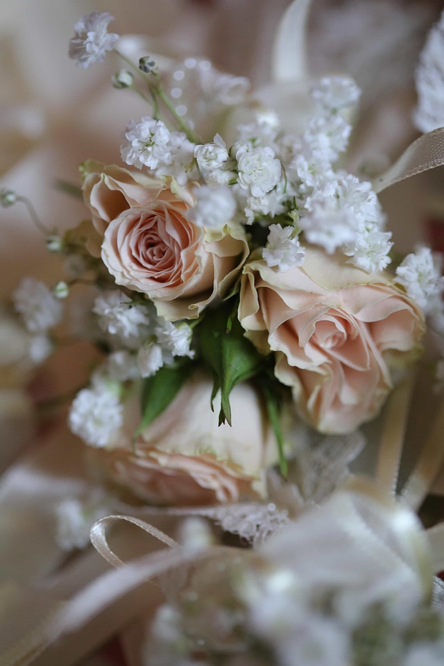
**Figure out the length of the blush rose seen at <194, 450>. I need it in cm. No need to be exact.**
4 centimetres

